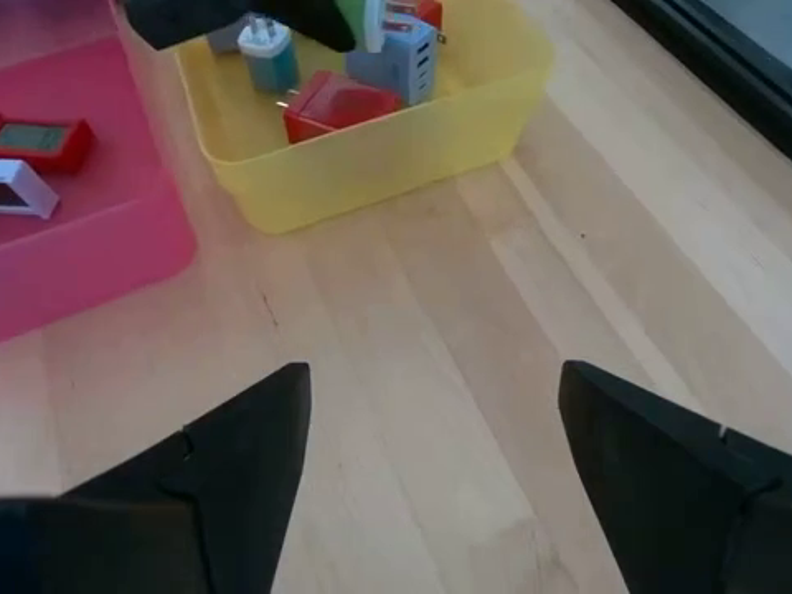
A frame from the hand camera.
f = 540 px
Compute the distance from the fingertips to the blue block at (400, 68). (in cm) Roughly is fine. 27 cm in a straight line.
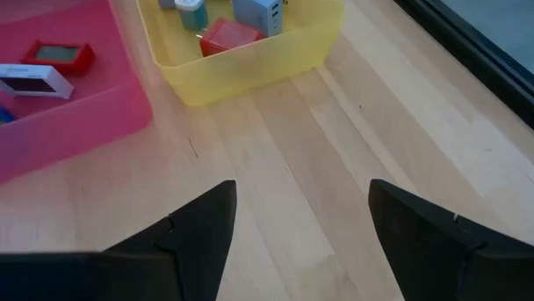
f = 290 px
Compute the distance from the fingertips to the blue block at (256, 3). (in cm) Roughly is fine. 27 cm in a straight line.
